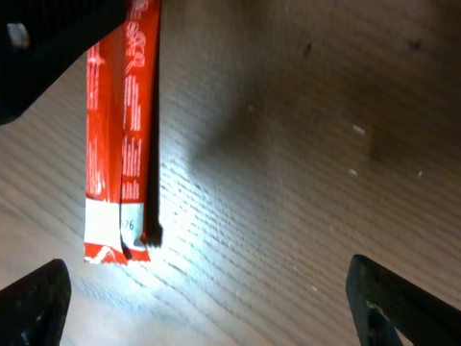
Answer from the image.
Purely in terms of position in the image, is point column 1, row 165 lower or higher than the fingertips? Higher.
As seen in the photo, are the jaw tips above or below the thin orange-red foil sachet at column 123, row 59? Below.
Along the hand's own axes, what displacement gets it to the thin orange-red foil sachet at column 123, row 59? 0.034 m to the left; 0.060 m up; 0.068 m forward.
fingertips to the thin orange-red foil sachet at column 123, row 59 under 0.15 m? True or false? True.
